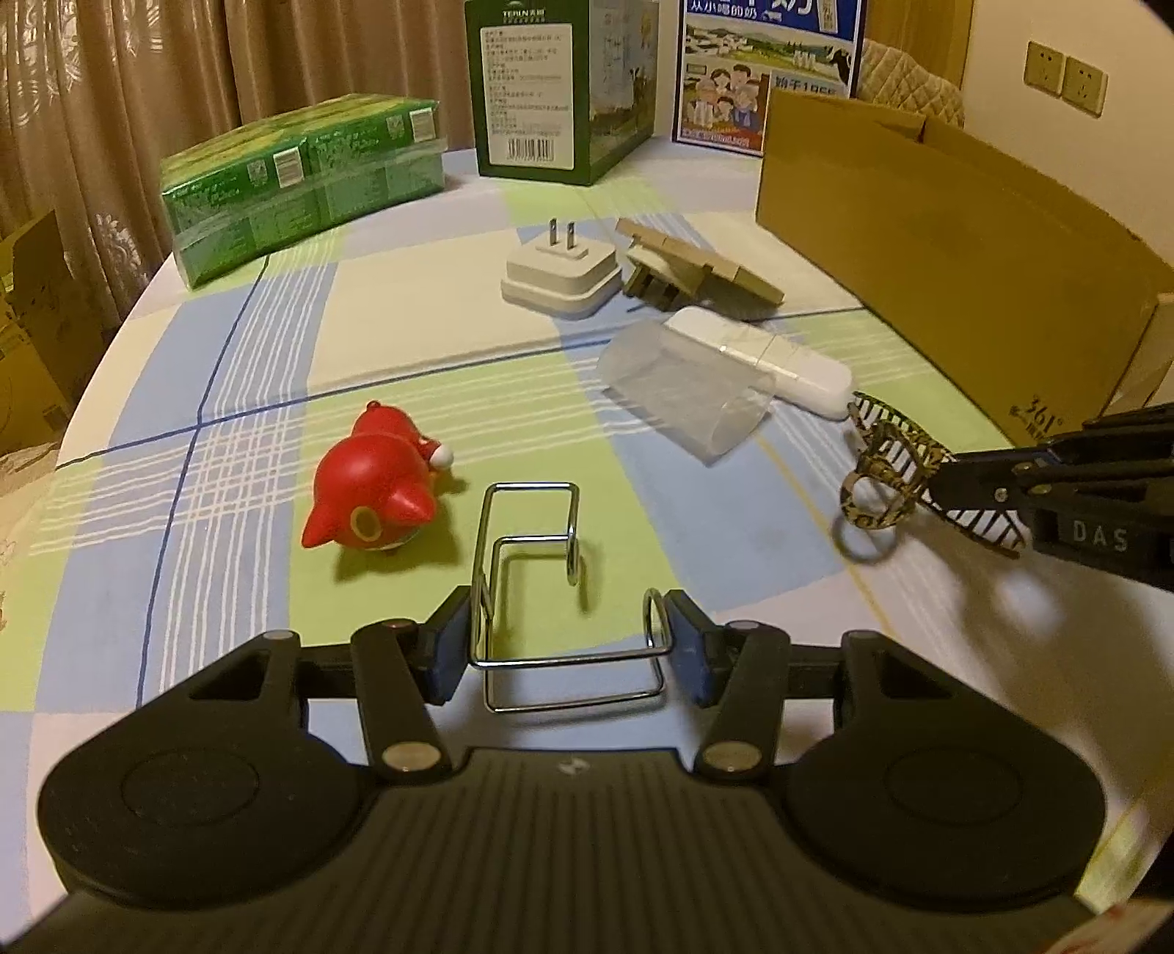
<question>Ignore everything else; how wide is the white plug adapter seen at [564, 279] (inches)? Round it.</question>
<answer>Just about 3 in.</answer>
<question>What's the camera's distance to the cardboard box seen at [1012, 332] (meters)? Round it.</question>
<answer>Depth: 0.23 m.</answer>
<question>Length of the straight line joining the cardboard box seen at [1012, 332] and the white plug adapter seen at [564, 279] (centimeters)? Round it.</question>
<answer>Approximately 26 cm.</answer>
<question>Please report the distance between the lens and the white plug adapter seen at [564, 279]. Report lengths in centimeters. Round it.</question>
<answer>It's 31 cm away.</answer>
